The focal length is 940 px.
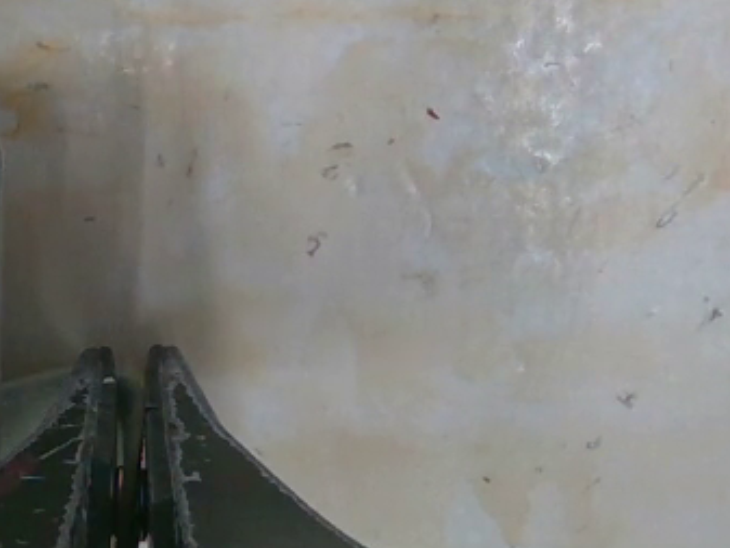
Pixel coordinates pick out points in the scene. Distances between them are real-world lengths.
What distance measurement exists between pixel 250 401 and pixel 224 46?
2.22 inches

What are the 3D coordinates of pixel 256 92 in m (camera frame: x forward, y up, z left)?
(0.138, 0.027, 0.016)

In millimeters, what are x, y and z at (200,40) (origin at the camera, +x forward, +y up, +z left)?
(135, 34, 24)

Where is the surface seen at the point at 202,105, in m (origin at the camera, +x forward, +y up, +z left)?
(0.138, 0.025, 0.024)

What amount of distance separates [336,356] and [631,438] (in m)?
0.048

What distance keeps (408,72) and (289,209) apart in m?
0.027

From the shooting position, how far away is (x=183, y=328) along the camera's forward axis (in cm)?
14.7

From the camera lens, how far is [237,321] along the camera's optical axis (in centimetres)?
14.8

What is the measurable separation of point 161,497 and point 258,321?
61 mm

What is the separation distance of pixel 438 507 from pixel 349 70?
0.239 feet

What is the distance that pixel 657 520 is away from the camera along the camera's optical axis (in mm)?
165

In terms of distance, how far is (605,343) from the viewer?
15.6 centimetres

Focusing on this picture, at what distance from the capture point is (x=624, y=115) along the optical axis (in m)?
0.146

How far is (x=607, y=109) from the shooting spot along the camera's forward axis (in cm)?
14.5

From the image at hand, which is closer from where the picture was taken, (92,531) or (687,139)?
(92,531)

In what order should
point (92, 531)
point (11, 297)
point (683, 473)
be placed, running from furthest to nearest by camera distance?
point (683, 473) > point (11, 297) > point (92, 531)

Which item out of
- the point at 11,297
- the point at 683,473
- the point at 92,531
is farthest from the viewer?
the point at 683,473

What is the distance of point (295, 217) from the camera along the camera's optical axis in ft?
0.473

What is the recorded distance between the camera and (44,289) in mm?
142

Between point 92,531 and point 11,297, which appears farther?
point 11,297

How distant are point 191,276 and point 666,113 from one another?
0.074 meters

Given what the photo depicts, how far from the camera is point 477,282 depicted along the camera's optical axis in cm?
15.1
